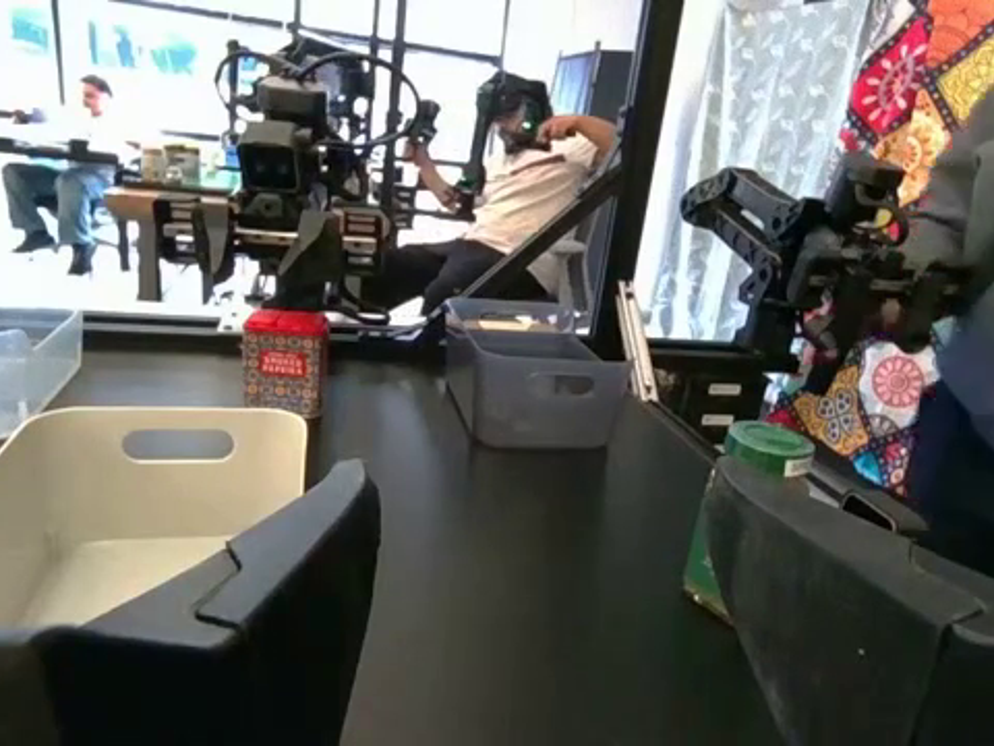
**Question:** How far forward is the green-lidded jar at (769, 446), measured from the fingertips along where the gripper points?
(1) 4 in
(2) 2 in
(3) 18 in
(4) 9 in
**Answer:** 4

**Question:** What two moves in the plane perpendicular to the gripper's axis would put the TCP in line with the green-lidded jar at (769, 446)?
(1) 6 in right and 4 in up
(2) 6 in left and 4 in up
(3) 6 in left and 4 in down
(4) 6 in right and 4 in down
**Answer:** 4

